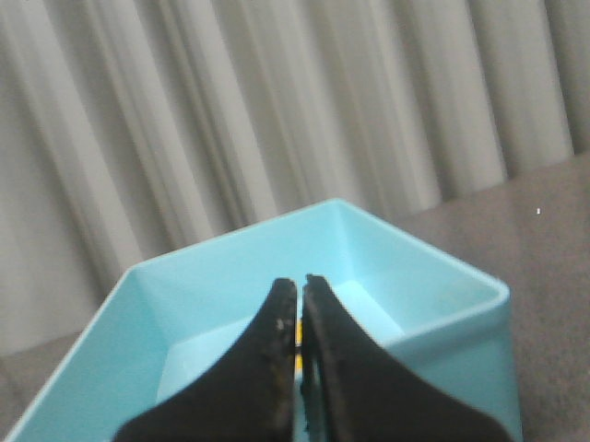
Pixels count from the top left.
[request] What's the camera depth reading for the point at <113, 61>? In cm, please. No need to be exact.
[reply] 61
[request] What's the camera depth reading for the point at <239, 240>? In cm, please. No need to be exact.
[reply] 47
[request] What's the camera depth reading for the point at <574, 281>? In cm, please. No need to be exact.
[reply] 39
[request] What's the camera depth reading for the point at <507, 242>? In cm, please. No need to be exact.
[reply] 50
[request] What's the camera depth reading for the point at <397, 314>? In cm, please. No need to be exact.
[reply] 36
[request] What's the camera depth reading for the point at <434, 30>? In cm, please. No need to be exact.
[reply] 70
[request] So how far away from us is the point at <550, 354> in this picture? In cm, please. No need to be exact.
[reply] 31
